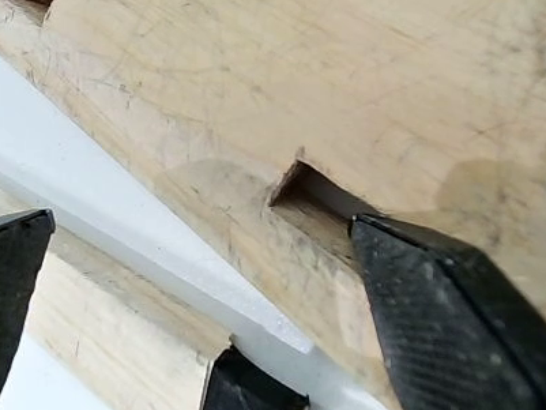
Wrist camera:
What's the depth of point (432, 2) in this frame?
Maybe 8.6 cm.
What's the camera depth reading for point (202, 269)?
Its depth is about 13.1 cm.
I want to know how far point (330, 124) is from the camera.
Around 9.4 cm.
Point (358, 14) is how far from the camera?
Estimated at 9.2 cm.
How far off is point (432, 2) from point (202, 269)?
Roughly 9.2 cm.
